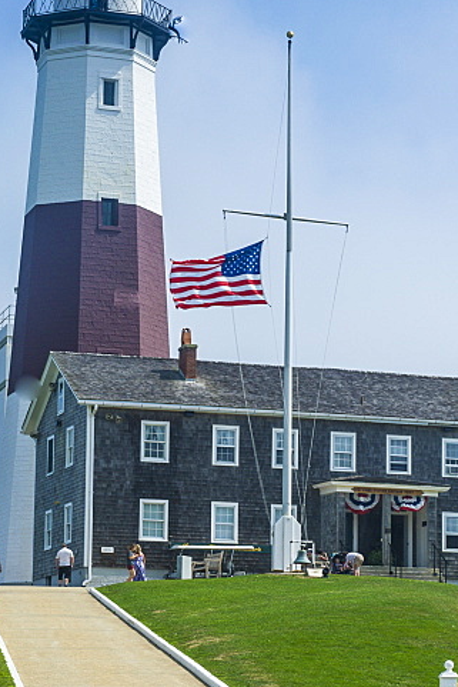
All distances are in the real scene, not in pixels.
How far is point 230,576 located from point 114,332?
47.9 feet

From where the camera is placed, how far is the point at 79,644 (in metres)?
31.6

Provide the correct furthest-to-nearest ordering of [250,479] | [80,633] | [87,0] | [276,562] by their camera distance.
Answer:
1. [87,0]
2. [250,479]
3. [276,562]
4. [80,633]

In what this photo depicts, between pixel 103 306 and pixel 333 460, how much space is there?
36.1ft

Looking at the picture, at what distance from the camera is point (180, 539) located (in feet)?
165

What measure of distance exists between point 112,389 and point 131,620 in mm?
16583

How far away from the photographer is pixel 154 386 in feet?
169

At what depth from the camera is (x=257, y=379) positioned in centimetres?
5347

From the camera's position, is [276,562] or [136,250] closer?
[276,562]

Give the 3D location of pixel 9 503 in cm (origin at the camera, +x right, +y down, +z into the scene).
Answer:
(-838, 611, 6014)

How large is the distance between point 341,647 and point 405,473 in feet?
79.8

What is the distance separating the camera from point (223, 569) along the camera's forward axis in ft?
164

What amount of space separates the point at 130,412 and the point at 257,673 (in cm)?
2388

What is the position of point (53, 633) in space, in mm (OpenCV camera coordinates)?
(-3715, 6134, 33227)

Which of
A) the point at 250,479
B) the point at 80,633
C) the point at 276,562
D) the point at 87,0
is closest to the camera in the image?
the point at 80,633

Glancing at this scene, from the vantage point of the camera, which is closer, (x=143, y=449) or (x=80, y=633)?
(x=80, y=633)

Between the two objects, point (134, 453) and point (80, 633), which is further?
point (134, 453)

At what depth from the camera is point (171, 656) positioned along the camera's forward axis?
29690mm

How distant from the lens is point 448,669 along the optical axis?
18.9 m

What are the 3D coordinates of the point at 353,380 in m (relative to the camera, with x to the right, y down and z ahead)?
(4.36, 1.31, 55.07)

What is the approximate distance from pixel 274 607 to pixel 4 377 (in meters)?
33.4

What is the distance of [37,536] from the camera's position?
183 feet

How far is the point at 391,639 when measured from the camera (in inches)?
1178
